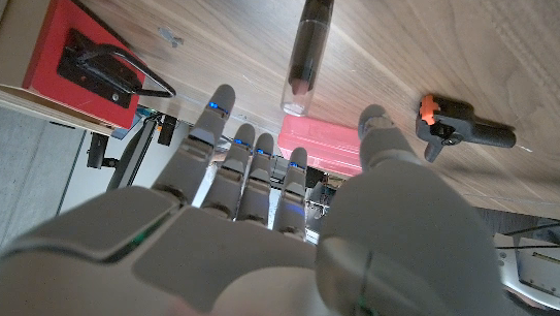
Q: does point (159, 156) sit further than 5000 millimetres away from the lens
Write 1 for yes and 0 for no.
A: 0
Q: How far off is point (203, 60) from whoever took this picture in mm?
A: It's 298 millimetres away.
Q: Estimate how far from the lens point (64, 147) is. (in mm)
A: 1707 millimetres.
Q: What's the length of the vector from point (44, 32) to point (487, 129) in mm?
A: Estimated: 435 millimetres.
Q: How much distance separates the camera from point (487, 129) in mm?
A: Looks like 230 millimetres.
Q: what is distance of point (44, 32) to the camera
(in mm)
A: Approximately 224 millimetres.
